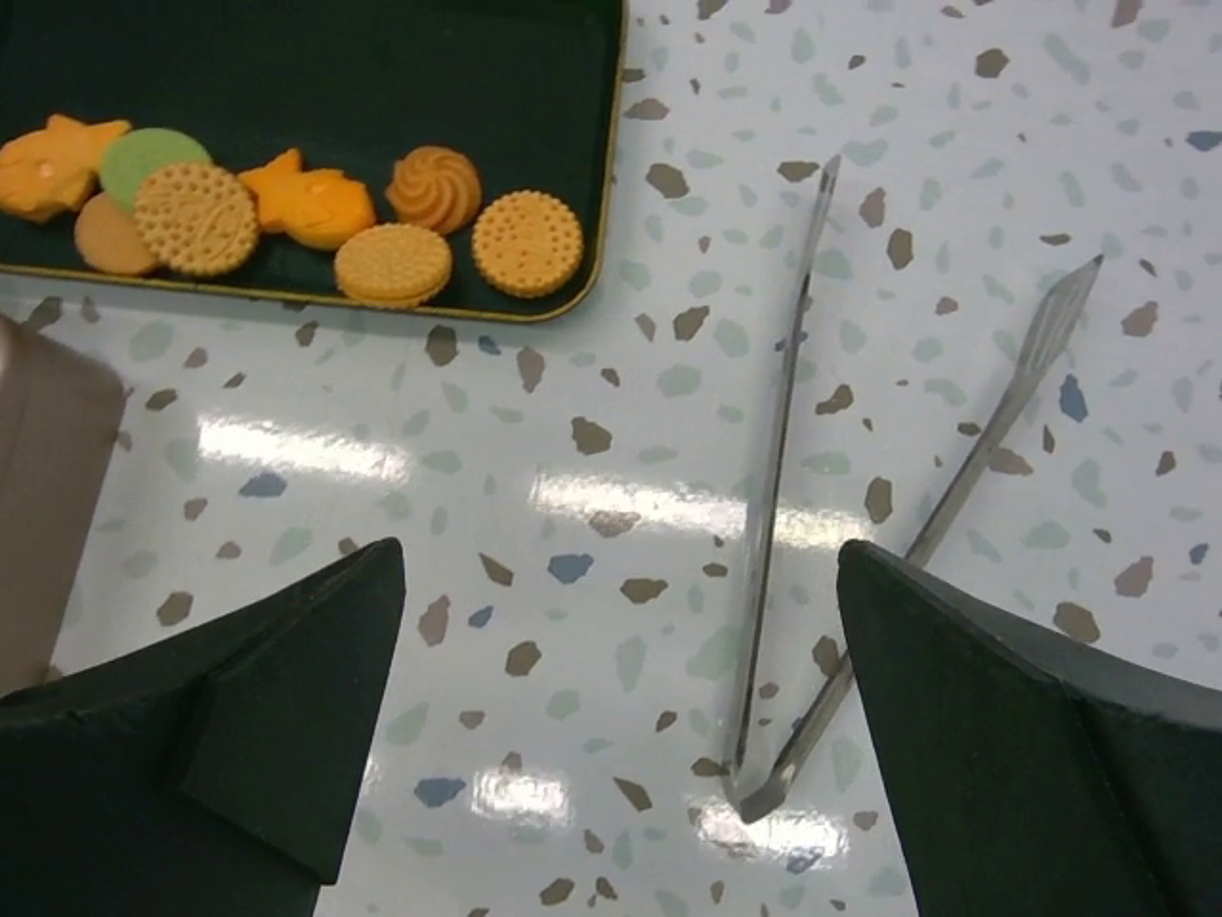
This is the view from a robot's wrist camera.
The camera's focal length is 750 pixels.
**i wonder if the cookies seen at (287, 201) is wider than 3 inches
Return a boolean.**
False

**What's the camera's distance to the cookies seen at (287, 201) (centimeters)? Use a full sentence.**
The z-distance from the camera to the cookies seen at (287, 201) is 32.2 centimeters.

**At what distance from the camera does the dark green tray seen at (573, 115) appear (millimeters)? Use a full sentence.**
Along the camera's viewing axis, the dark green tray seen at (573, 115) is 352 millimeters out.

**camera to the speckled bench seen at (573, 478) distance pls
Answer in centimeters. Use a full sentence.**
Looking through the camera, the speckled bench seen at (573, 478) is about 32.3 centimeters away.

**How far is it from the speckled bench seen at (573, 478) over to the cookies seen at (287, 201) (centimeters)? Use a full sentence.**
The real-world distance between the speckled bench seen at (573, 478) and the cookies seen at (287, 201) is approximately 17.2 centimeters.

